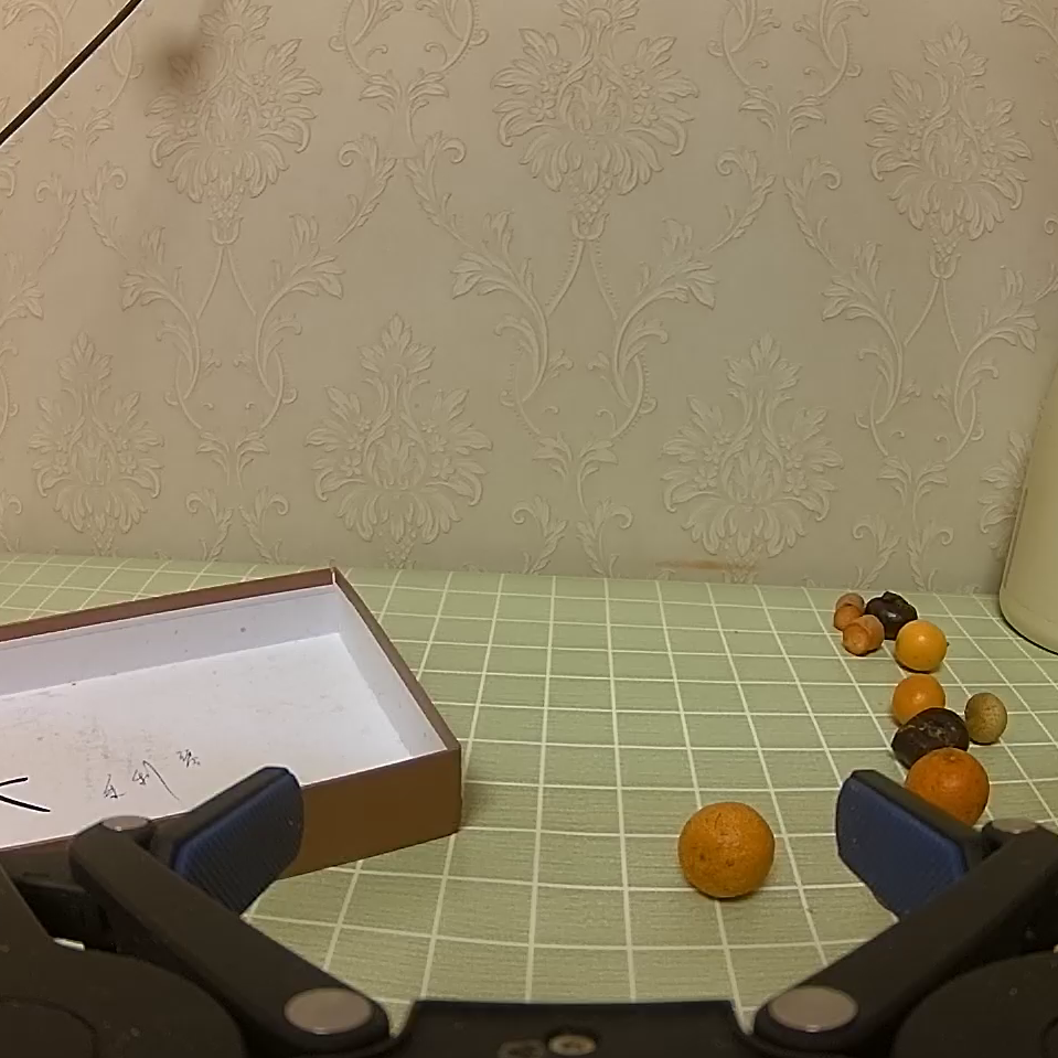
<question>Test: the orange seen at [727, 848] width greater than 2 cm?</question>
<answer>Yes.</answer>
<question>Say which is more distant from the camera: the fruits seen at [931, 695] or the orange seen at [727, 848].</question>
<answer>The fruits.</answer>
<question>What depth would a depth sensor at the camera report for the brown box seen at [109, 716]? Report lengths in centimetres.</question>
<answer>About 40.2 cm.</answer>
<question>Q: distance between the orange seen at [727, 848] and the brown box seen at [109, 716]? Report lengths in centimetres.</question>
<answer>About 33.4 cm.</answer>
